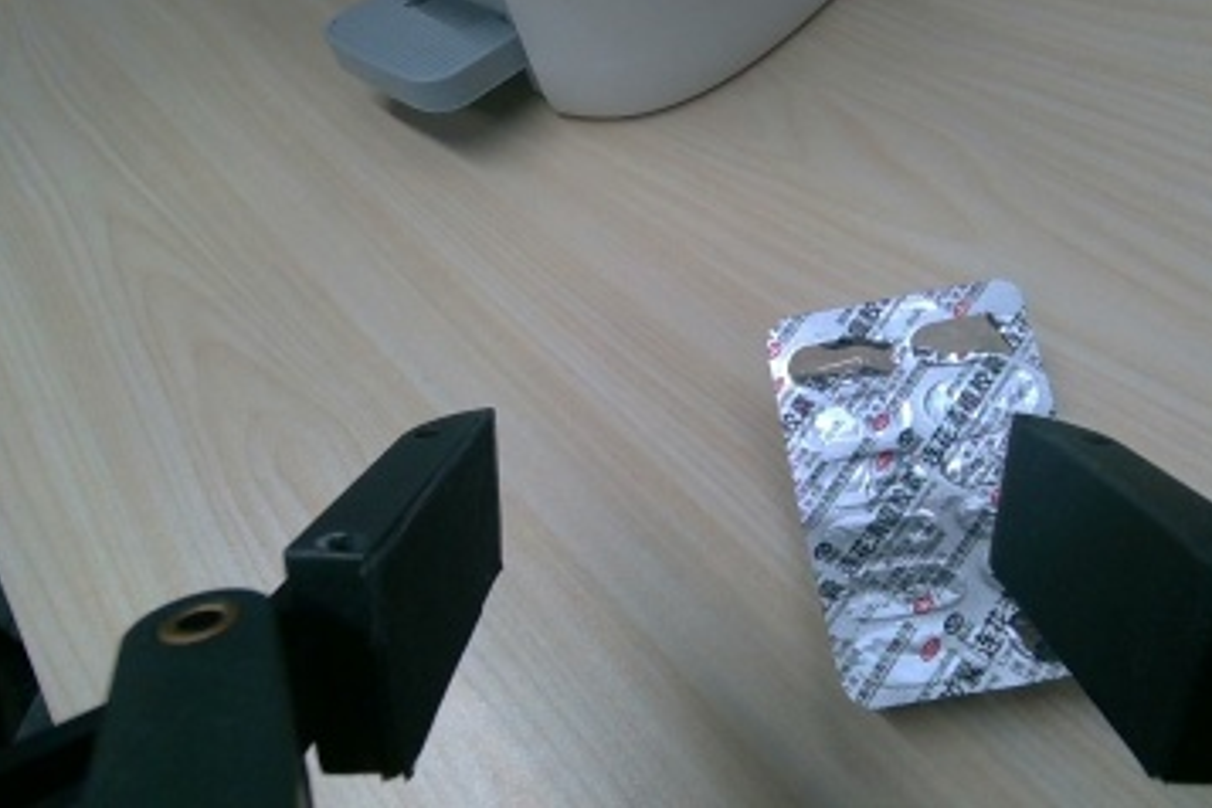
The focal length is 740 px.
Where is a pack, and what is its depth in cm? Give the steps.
Location: (918, 504)
Edges: (895, 300), (970, 693)
Size in pixels = √((970 - 895)² + (693 - 300)²) = 400 px
True size ≈ 8.2 cm
Distance from the camera = focal length · true size / size in pixels = 740 · 8.2 / 400 = 15.2 cm
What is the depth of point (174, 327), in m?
0.223
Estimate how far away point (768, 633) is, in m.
0.151
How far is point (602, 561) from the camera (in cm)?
16.4
